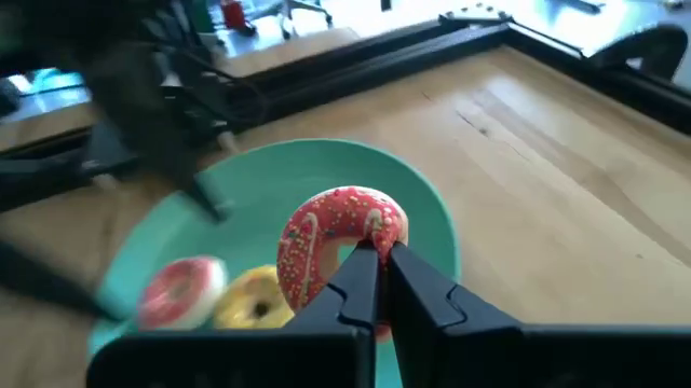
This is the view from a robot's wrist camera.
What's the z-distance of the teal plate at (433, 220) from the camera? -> 19.3cm.
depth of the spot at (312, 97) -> 33.6cm.
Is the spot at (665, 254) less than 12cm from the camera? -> No.
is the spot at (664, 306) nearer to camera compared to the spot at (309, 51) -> Yes.
